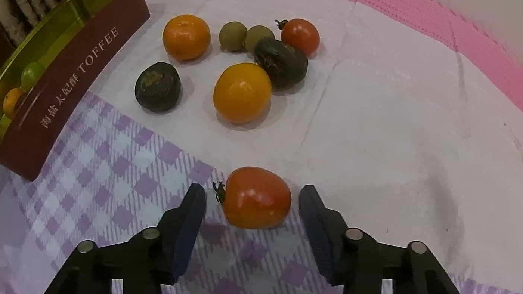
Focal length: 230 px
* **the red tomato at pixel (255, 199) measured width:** 1.3 inches
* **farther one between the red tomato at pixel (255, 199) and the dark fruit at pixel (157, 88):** The dark fruit
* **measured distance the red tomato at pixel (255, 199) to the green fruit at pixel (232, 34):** 5.3 inches
